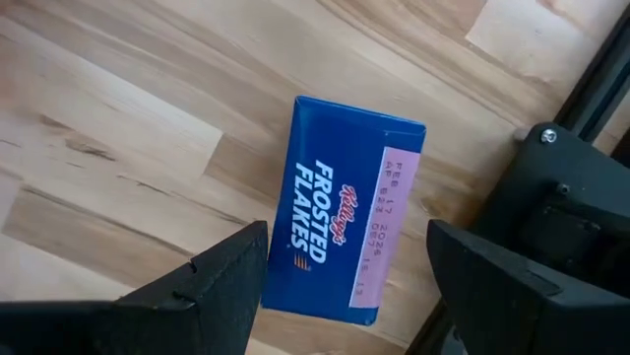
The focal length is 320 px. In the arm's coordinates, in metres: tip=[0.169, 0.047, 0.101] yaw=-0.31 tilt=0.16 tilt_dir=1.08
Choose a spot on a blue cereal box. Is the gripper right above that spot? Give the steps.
Blue cereal box: at (355, 146)
Spot straight below the gripper: (353, 232)
Error right in the picture ≈ 0.000 m
Error up in the picture ≈ 0.029 m
Picture right, in the arm's axes = (cos(yaw), sin(yaw)) = (cos(-0.31), sin(-0.31)) = (0.952, -0.305)
Picture up, in the arm's axes = (-sin(yaw), cos(yaw)) = (0.305, 0.952)
Move = error right * picture right + error up * picture up = 0.000 * (0.952, -0.305) + 0.029 * (0.305, 0.952) = (0.009, 0.028) m
Target = tip + move = (0.169, 0.047) + (0.009, 0.028) = (0.178, 0.075) m
Distance to move = sqrt(0.009^2 + 0.028^2) = 0.029 m
Lined up (within 0.02 m)? 0.029 >= 0.02, so no
